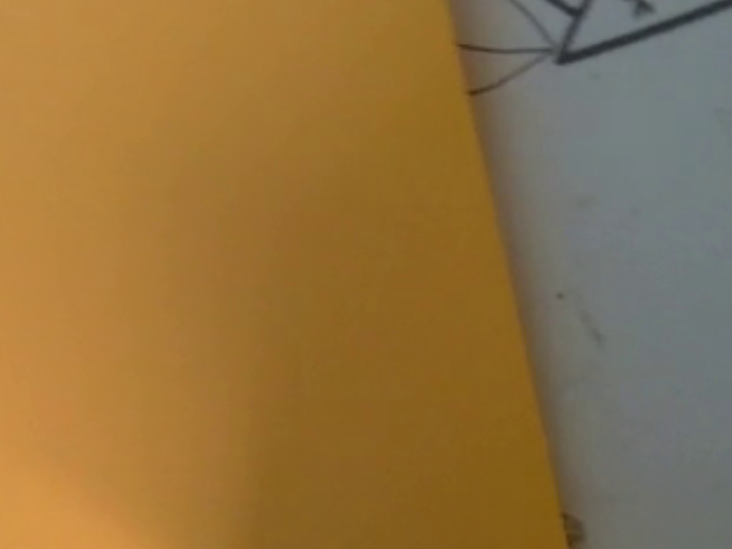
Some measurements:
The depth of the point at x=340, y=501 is 9.2cm.
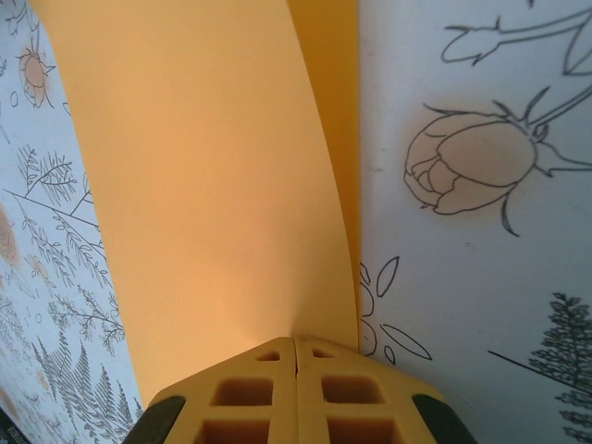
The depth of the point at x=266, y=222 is 8.2cm.
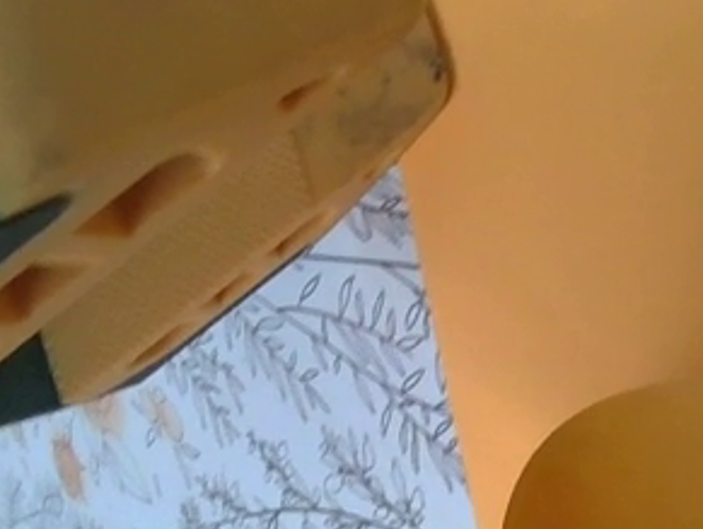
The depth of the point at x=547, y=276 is 10.8cm.
